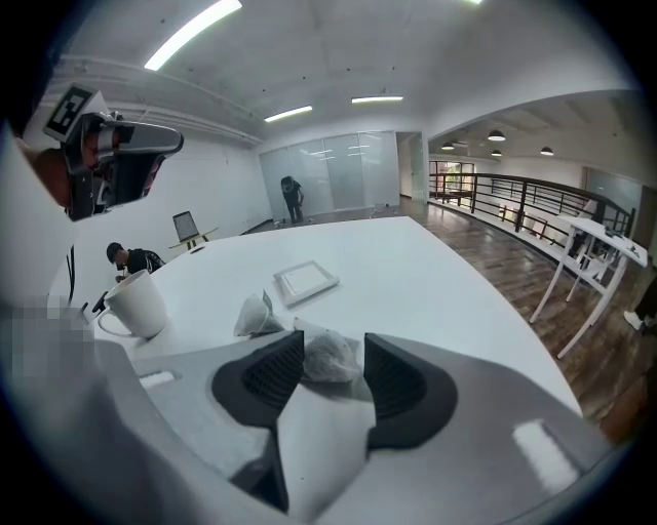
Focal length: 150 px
Q: Find the real distance, not the image one, between pixel [429, 197] and the white table located at [442, 277]. Round it. Don't use digits.
A: five hundred forty-one centimetres
Q: I'd like to know the distance between pixel [228, 202] and pixel [320, 217]. Round it. Don't use digits.
A: two hundred thirty-six centimetres
Q: Depth reading at the white table located at [442, 277]? Round it. Don't use digits.
A: eighteen centimetres
Q: What is the depth value of pixel [412, 185]? Round it. Don't use digits.
A: four hundred sixty-two centimetres
Q: Measure how much further back pixel [396, 161] is relative to pixel [228, 202]. Round it. Don't use digits.
A: sixty-eight centimetres
Q: Say the depth of pixel [402, 228]. Round it. Don't use digits.
A: thirty-seven centimetres
Q: From this vantage point, how far off is pixel [320, 217]? Round it. Don't use digits.
A: four hundred seventeen centimetres
